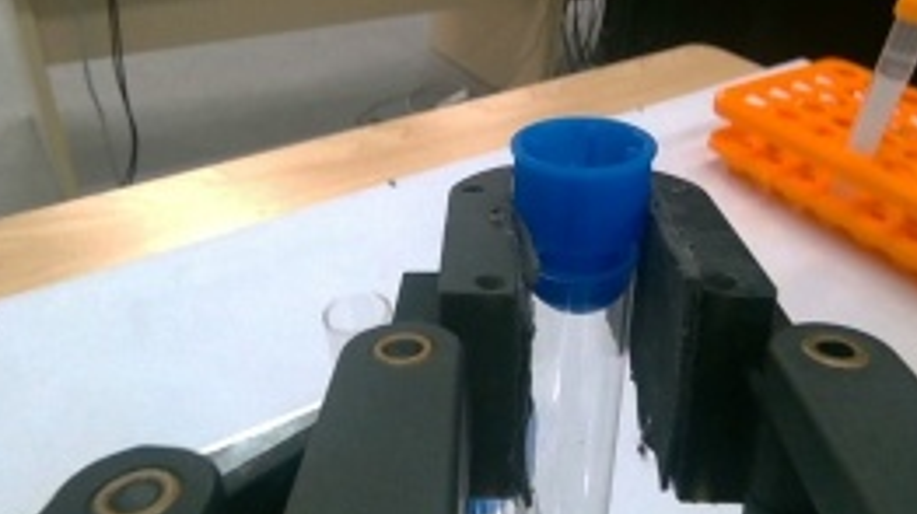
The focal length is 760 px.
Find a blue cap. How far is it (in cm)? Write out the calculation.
Location: (558, 173)
Edge pixels: (523, 218), (646, 211)
Size in pixels = sqrt((646 - 523)**2 + (218 - 211)**2) = 123 px
Real size ~ 1.6 cm
Depth = focal length * real size / size in pixels = 760 * 1.6 / 123 = 9.9 cm
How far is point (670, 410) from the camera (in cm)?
8.5
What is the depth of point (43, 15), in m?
1.31
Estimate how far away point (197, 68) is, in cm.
213.9
